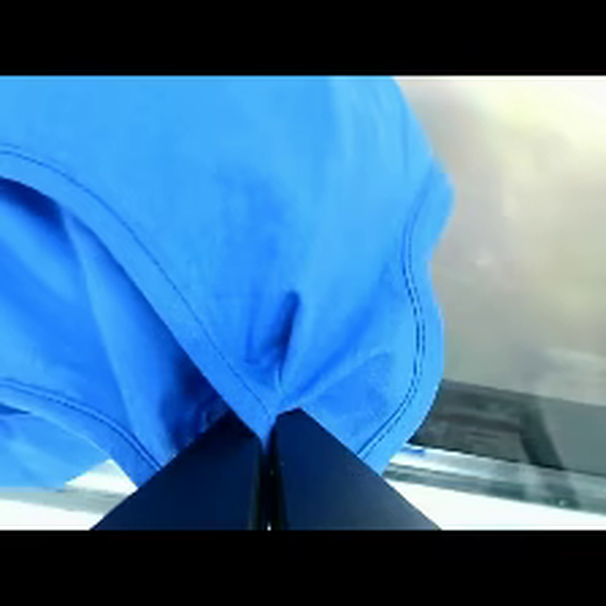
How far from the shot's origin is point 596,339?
0.317m

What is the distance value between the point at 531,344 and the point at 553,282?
0.034m

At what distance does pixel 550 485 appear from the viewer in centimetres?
34.2

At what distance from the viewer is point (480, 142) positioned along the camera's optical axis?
0.293 m

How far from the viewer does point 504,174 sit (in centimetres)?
29.6

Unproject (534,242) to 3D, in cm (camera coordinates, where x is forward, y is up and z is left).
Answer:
(30.5, 4.6, -13.4)

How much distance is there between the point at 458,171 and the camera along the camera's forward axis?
0.977 ft

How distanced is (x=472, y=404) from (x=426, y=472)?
1.82 inches

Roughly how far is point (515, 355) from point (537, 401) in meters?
0.029

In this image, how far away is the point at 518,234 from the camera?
30.5 centimetres

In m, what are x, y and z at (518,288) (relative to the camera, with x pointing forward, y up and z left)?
(0.314, 0.024, -0.129)

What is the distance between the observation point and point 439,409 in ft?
1.100

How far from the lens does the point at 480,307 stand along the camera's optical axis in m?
0.318

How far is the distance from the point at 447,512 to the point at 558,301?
0.429 feet

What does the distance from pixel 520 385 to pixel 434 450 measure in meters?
0.057

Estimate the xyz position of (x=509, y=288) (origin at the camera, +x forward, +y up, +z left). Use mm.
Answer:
(314, 24, -125)

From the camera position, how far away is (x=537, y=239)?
0.305m

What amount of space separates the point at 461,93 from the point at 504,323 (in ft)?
0.378
